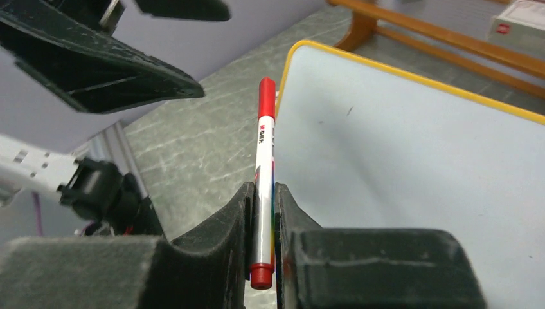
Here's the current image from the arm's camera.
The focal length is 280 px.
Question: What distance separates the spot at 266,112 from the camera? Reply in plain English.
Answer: The distance from the camera to the spot at 266,112 is 177 mm.

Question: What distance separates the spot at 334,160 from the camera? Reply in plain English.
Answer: The distance from the camera to the spot at 334,160 is 334 mm.

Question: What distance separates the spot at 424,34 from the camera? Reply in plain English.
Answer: The distance from the camera to the spot at 424,34 is 430 mm.

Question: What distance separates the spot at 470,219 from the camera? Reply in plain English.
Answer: The distance from the camera to the spot at 470,219 is 251 mm.

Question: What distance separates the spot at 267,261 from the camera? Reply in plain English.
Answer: The distance from the camera to the spot at 267,261 is 109 mm.

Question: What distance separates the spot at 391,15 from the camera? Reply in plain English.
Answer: The distance from the camera to the spot at 391,15 is 467 mm.

